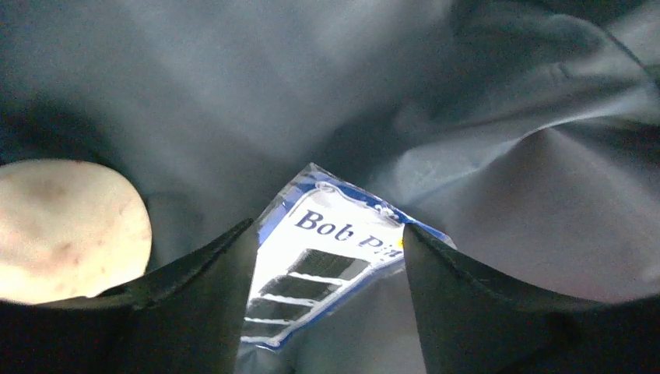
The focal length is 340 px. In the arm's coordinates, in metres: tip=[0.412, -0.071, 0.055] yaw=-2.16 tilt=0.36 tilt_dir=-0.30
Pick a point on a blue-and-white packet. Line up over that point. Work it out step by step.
Blue-and-white packet: pixel (327, 252)
Where the gripper would land: (328, 220)
Gap right in the image ≈ -0.001 m
Gap up in the image ≈ -0.024 m
Image right, in the arm's axes = (cos(yaw), sin(yaw)) = (cos(-2.16), sin(-2.16)) = (-0.556, -0.831)
Image up, in the arm's axes = (-sin(yaw), cos(yaw)) = (0.831, -0.556)
Move = gap right × image right + gap up × image up = -0.001 × (-0.556, -0.831) + (-0.024) × (0.831, -0.556) = (-0.019, 0.014) m
Goal = tip + move = (0.412, -0.071) + (-0.019, 0.014) = (0.393, -0.057) m
Distance to move = √((-0.019)² + 0.014²) = 0.024 m
Lined up before the move (within 0.02 m)? 0.024 ≥ 0.02, so no
